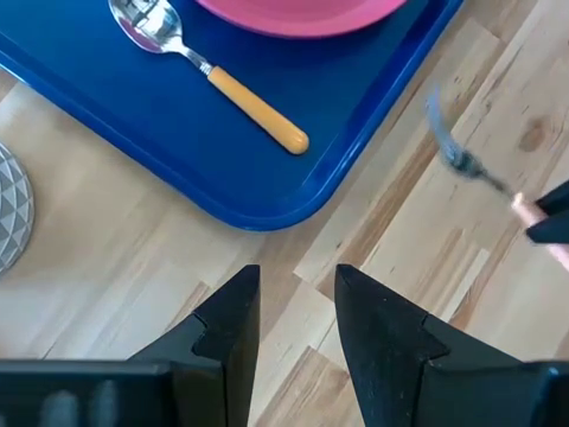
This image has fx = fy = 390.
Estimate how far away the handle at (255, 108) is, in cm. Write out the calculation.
Real size ≈ 9.7 cm
Endpoints: (211, 72), (306, 149)
Apparent size = √((306 - 211)² + (149 - 72)²) = 122 px
Depth = focal length · real size / apparent size = 390 · 9.7 / 122 = 31.0 cm
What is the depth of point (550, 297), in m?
0.333
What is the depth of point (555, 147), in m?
0.344
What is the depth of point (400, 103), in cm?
33.3
